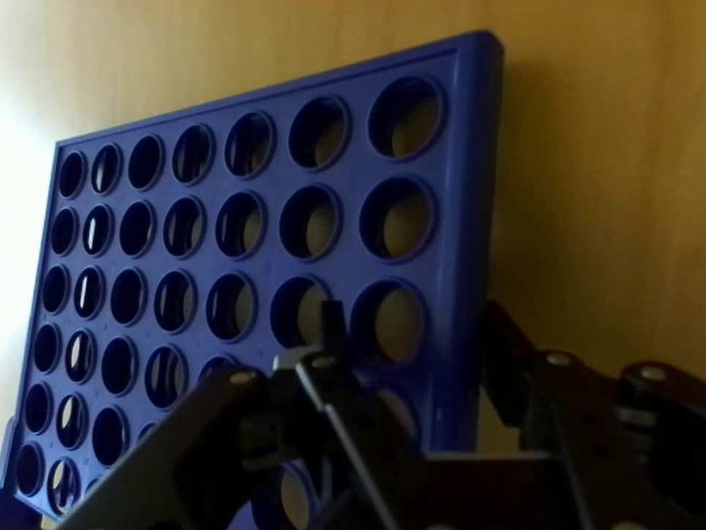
<question>Work out how far point <148, 131> is from the camera's viewpoint.</question>
<answer>8.9 in</answer>
<question>Of point <576, 416> and point <157, 43>, which sits deeper in the scene?</question>
<answer>point <157, 43></answer>
<question>Point <695, 191> further away than point <257, 118>? Yes or no?</question>
<answer>no</answer>
<question>How far away from the viewer does point <643, 39> sit?</question>
<answer>5.9 in</answer>
<question>Along the viewing direction, how far away is point <362, 244>?</question>
<answer>6.4 in</answer>
<question>How far do you reckon point <157, 43> is from point <643, 39>?</question>
<answer>8.9 in</answer>
